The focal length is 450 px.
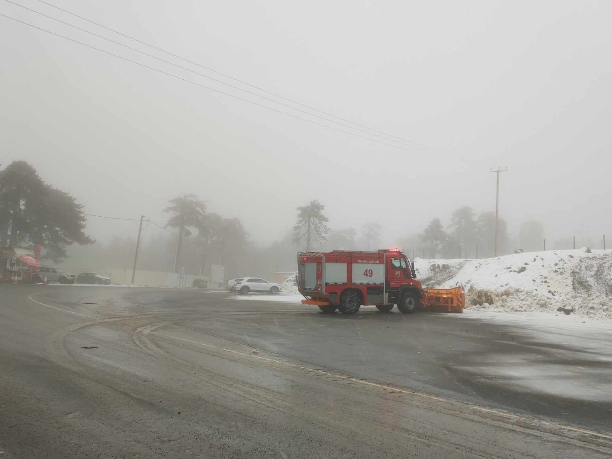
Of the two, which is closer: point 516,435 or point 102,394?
point 516,435

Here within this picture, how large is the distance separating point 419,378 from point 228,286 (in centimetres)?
4627

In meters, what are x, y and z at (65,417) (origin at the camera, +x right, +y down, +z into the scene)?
(-2.60, 2.04, 4.92)

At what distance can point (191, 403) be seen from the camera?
558 cm

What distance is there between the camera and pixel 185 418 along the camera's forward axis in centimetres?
495

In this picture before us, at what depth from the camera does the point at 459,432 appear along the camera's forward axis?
4713mm

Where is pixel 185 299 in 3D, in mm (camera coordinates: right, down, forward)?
(-7492, 4398, 28198)

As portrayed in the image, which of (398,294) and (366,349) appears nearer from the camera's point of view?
(366,349)

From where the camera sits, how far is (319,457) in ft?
13.1

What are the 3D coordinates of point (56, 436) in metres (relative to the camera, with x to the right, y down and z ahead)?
(-2.38, 1.99, 4.37)

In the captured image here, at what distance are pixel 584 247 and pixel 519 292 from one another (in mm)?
11620

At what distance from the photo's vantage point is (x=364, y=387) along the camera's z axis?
265 inches

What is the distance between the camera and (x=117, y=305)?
2071cm

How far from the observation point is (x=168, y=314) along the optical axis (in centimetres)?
1756

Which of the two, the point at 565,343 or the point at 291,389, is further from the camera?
the point at 565,343

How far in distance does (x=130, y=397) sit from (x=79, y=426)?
3.56 ft

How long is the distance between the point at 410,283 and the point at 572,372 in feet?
44.3

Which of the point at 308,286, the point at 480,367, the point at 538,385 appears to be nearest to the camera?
the point at 538,385

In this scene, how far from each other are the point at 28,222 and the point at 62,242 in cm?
699

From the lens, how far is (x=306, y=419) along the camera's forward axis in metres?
5.07

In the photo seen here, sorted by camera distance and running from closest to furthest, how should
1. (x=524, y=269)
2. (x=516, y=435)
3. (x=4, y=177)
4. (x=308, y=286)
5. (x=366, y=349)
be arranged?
(x=516, y=435), (x=366, y=349), (x=308, y=286), (x=524, y=269), (x=4, y=177)

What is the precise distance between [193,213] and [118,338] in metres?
72.0

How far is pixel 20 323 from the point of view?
1253 cm
